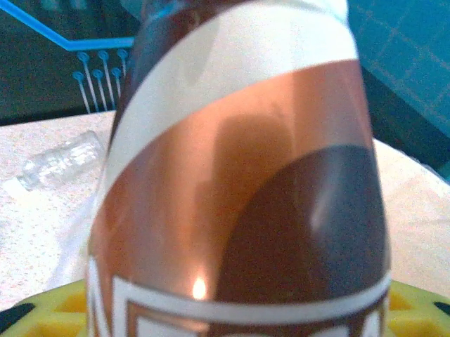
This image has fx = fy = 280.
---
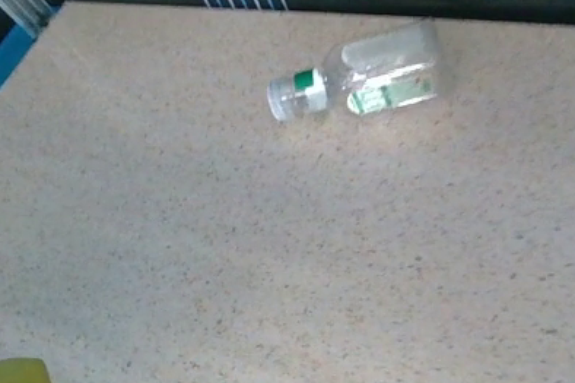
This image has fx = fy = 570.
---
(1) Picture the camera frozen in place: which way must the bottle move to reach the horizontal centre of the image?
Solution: left
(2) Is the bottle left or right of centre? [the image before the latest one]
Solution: left
